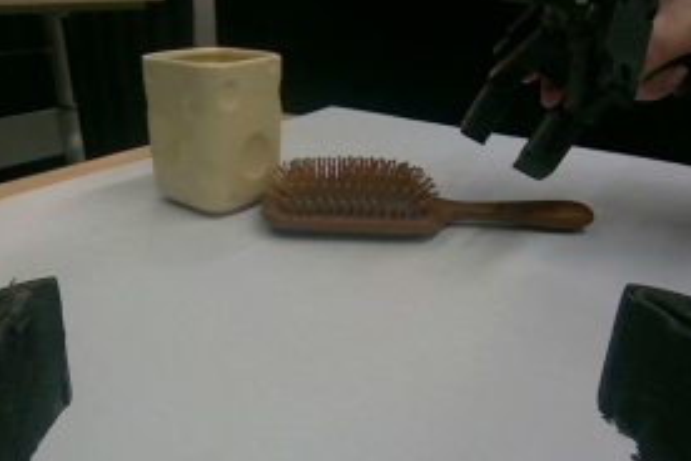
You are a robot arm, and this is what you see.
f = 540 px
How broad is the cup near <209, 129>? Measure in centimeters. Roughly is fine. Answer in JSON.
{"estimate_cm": 10}
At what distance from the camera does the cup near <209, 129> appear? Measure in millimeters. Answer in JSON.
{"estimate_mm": 375}
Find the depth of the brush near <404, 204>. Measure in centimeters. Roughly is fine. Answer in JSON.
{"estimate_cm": 36}
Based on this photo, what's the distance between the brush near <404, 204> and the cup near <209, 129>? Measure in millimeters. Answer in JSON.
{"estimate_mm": 143}
